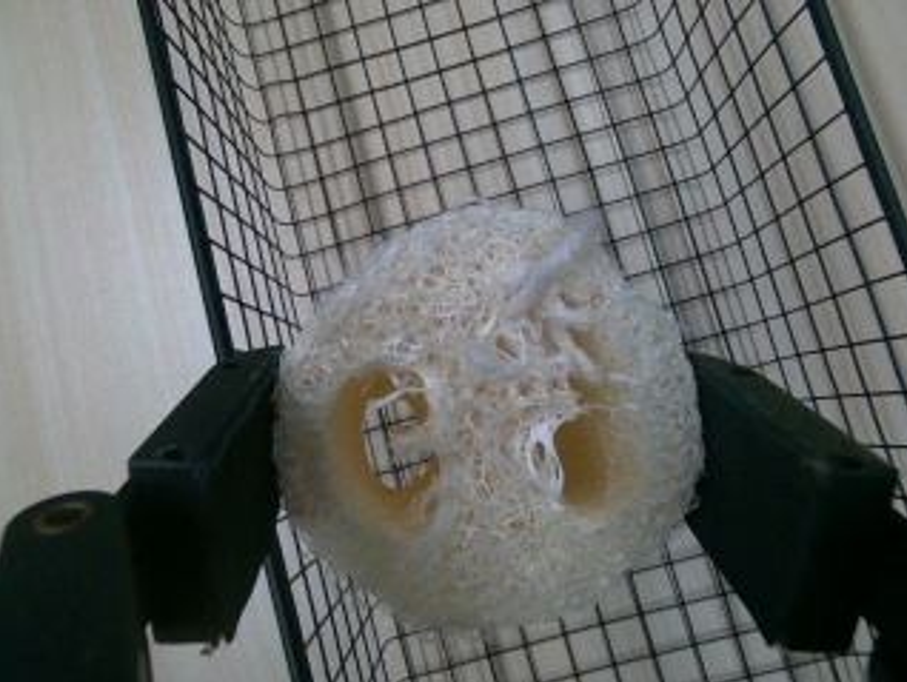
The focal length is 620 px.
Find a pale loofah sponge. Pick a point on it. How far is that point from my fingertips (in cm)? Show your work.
Where the fingertips would meet: at (464, 378), depth ≈ 11.2 cm
Pale loofah sponge: at (489, 332), depth ≈ 7.1 cm
Ahead = object depth - fingertip depth = 7.1 - 11.2 = -4.1 cm
Right of the fingertips ≈ 0.0 cm
Down from the fingertips ≈ -0.8 cm
Distance = √(ahead² + right² + down²) = √((-4.1)² + 0.0² + (-0.8)²) = 4.2 cm
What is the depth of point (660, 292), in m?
0.206
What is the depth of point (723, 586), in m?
0.196
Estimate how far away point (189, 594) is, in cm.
6.8
